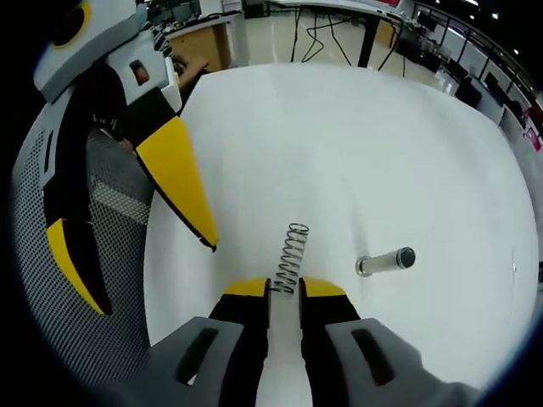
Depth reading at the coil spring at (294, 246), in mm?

133

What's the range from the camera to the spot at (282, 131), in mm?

185

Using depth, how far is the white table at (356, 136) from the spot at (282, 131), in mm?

83

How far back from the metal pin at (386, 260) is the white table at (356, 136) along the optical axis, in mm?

95

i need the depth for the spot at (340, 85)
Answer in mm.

230

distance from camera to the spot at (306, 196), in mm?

151

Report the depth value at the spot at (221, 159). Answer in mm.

172

